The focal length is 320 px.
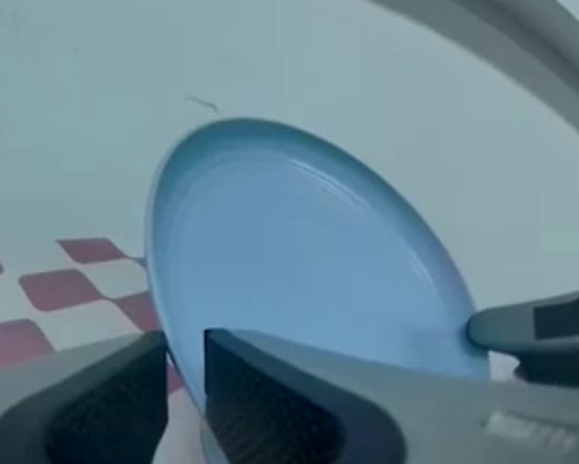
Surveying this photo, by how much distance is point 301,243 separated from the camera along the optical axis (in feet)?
0.667

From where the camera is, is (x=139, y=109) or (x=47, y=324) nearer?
(x=47, y=324)

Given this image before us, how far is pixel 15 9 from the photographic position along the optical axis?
421 millimetres

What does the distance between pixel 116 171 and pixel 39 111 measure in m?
0.233

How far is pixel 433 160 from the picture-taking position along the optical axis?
762 mm

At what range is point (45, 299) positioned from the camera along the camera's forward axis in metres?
0.265

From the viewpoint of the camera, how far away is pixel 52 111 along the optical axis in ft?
1.739

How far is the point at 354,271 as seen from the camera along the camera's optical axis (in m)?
0.220

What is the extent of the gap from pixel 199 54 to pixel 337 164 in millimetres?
490

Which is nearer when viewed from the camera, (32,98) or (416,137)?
(32,98)

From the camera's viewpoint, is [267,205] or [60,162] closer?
[267,205]

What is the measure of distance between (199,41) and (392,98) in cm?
43.7

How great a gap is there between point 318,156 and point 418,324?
13.5 cm

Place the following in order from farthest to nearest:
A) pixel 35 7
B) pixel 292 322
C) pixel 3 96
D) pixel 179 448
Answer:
pixel 3 96 → pixel 35 7 → pixel 179 448 → pixel 292 322

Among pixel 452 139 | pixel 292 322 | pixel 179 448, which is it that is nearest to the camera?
pixel 292 322

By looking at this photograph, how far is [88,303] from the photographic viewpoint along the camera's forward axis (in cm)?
29.9

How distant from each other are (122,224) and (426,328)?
635 millimetres

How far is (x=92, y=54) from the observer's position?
0.511 m

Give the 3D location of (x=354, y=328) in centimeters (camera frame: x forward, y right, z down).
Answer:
(19.6, 3.8, 5.6)

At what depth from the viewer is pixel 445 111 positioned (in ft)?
2.398

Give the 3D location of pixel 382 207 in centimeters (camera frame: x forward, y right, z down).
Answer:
(26.4, 7.3, -1.8)

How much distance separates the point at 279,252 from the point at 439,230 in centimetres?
74.2

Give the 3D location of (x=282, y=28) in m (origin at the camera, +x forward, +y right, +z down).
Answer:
(0.589, 0.008, -0.411)
